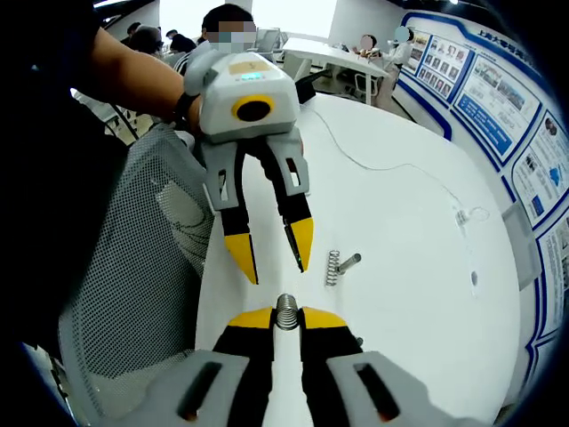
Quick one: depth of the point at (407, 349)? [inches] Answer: 8.0 in.
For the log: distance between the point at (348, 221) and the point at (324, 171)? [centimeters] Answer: 12.0 cm.
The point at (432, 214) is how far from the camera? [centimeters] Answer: 35.1 cm.
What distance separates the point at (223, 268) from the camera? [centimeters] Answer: 24.8 cm.
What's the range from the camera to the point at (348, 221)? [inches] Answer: 12.2 in.
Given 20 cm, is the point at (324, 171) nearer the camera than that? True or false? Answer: False.
